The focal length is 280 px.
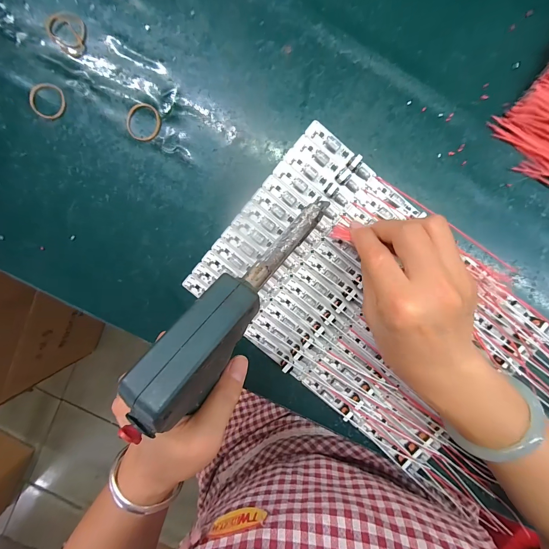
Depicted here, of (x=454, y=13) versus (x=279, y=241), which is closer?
(x=279, y=241)

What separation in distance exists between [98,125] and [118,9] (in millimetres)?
99

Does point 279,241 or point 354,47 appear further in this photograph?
point 354,47

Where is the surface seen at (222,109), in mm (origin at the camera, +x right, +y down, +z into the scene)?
(-47, -148, 252)

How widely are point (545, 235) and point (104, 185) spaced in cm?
41.1

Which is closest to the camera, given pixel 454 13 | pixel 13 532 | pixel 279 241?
pixel 279 241

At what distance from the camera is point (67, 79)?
9.87 inches

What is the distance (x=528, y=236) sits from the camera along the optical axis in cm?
26.0

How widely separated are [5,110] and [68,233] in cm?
12.0

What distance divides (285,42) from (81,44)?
18.0cm

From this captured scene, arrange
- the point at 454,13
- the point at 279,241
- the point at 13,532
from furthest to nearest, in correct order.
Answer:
the point at 13,532
the point at 454,13
the point at 279,241

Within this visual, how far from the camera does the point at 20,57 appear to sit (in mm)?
249

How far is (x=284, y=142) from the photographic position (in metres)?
0.25

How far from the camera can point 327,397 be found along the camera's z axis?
0.27 meters

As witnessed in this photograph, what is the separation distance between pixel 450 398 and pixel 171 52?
0.36 metres

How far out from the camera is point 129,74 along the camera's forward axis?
248mm

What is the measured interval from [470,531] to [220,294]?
0.24 metres

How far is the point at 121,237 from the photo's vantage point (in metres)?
0.27

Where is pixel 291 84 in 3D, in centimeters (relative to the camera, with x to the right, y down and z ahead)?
(1.5, -16.7, 24.7)

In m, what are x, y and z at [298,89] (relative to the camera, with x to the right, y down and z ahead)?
(0.021, -0.163, 0.247)

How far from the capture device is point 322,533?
7.23 inches

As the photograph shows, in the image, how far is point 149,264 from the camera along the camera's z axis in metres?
0.27

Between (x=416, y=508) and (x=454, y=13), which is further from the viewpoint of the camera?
(x=454, y=13)
